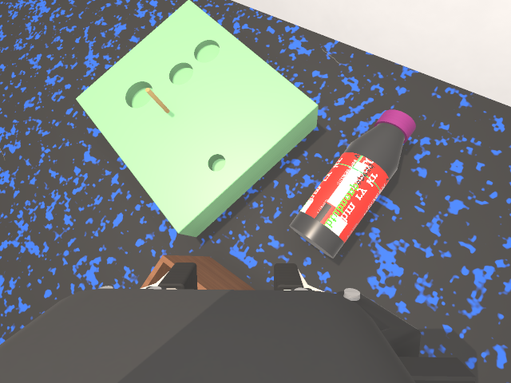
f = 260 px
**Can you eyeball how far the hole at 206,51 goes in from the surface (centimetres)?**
0.7 cm.

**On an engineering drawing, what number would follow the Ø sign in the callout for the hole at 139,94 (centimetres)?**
3.1 cm.

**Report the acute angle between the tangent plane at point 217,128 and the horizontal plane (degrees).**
0°.

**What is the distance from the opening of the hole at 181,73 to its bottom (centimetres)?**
0.8 cm.

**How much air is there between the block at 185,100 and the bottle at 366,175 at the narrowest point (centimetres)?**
4.1 cm.

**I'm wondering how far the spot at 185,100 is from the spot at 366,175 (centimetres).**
18.1 cm.

